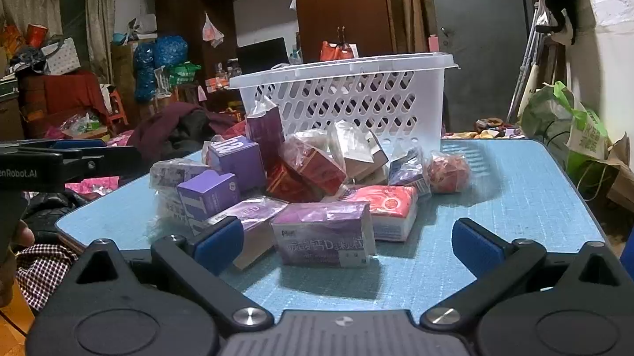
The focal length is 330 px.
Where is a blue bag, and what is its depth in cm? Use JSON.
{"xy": [170, 49], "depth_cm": 285.7}
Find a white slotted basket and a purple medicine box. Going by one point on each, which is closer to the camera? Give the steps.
White slotted basket: pixel (393, 94), depth ≈ 36.1 cm
Purple medicine box: pixel (332, 234), depth ≈ 20.7 cm
Depths: 20.7 < 36.1
Closer to the camera: purple medicine box
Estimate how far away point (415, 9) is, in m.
2.579
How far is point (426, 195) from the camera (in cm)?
28.5
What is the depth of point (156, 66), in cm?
288.8
